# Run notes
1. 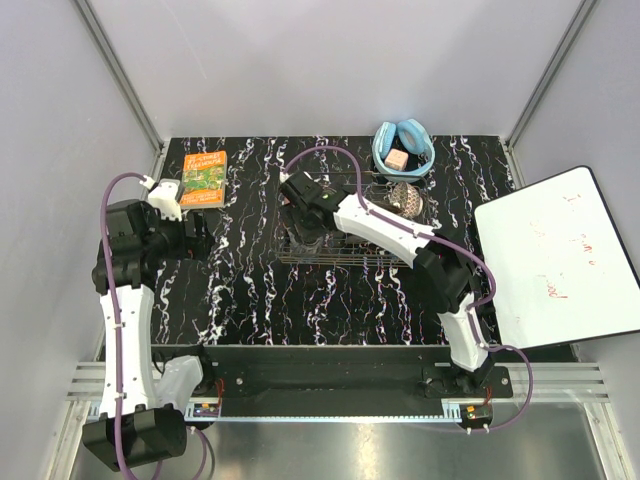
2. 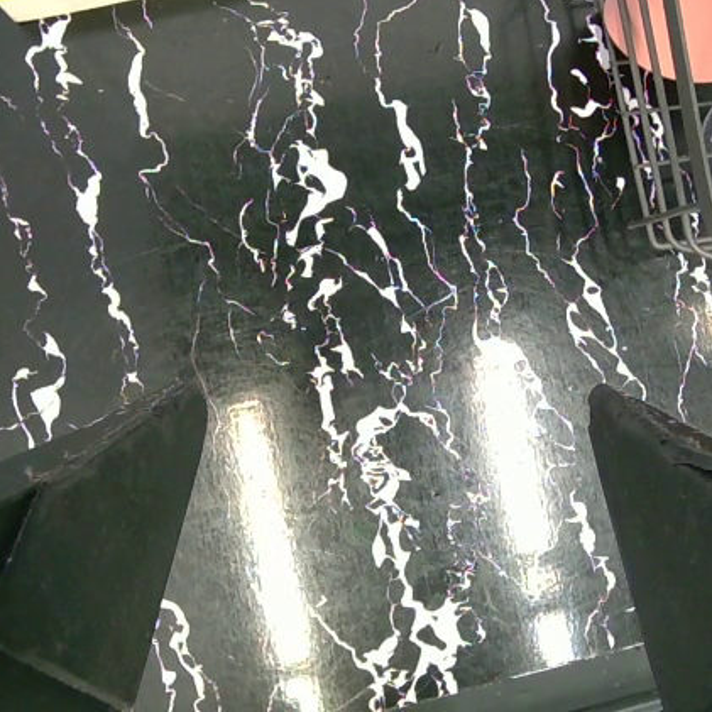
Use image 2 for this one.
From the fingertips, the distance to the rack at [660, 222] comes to 11 inches.
